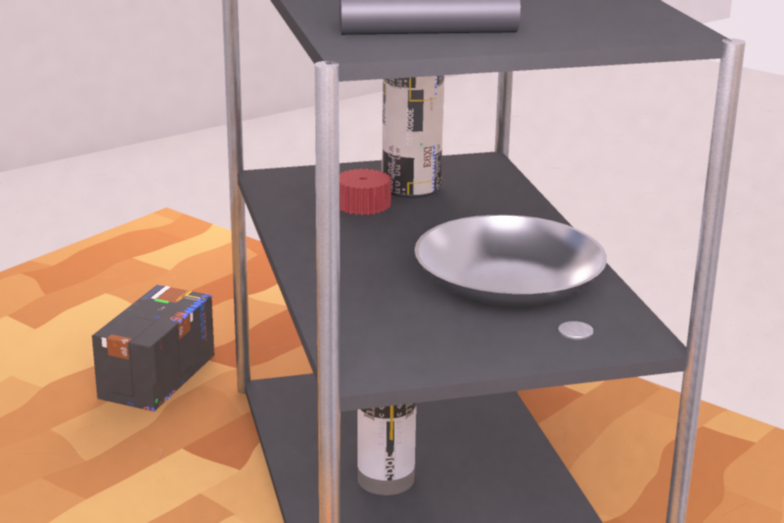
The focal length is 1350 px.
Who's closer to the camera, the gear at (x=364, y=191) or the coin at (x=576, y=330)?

the coin

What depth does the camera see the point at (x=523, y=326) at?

about 37.9 inches

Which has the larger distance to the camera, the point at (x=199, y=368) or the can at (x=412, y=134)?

the point at (x=199, y=368)

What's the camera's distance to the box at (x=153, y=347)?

about 50.1 inches

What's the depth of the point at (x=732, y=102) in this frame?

about 33.1 inches

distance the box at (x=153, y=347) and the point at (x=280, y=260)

about 10.5 inches

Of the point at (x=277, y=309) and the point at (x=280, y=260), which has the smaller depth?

the point at (x=280, y=260)

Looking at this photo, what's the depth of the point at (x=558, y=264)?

about 41.0 inches

